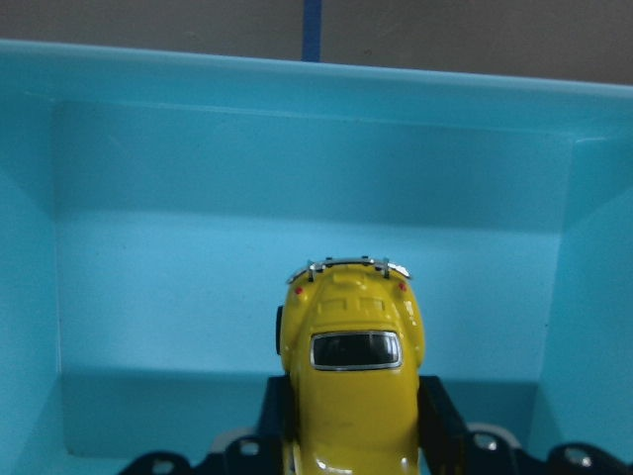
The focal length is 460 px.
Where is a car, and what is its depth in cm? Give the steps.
Pixel: (350, 331)
Edge pixels: (282, 365), (419, 365)
Apparent size = 419 − 282 = 137 px
Physical size ≈ 4.3 cm
Distance from the camera = focal length × physical size ÷ apparent size = 460 × 4.3 ÷ 137 = 14.4 cm
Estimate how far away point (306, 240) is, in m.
0.27
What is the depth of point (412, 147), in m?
0.26
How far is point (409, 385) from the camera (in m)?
0.13
